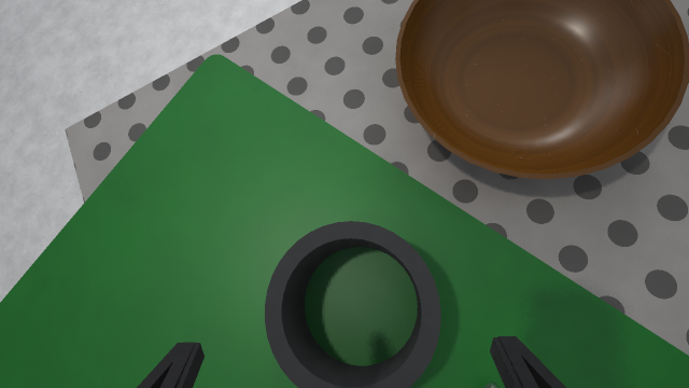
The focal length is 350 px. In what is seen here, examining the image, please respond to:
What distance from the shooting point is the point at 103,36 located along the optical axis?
135.2 centimetres

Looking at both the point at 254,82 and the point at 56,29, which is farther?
the point at 56,29

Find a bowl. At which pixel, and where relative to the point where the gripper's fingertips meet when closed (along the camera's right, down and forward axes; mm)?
(543, 80), offset (140, -124, 149)

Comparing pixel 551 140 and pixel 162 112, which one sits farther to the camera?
pixel 162 112

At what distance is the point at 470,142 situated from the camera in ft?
0.770

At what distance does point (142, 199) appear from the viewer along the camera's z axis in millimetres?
279

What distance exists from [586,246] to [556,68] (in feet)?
0.412

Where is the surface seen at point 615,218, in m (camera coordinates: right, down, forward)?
(0.173, 0.015, 0.222)

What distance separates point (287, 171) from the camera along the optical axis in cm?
26.5

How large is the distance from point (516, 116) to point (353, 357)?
0.647 ft

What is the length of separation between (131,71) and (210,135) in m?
1.275

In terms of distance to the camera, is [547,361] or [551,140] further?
[551,140]

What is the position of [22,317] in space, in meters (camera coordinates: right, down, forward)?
(-0.250, 0.095, 0.270)

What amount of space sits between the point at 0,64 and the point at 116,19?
0.519m

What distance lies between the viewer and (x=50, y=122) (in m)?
1.288

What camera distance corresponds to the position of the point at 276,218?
0.845 feet

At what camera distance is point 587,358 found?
20.6 centimetres

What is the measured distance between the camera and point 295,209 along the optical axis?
0.843 feet
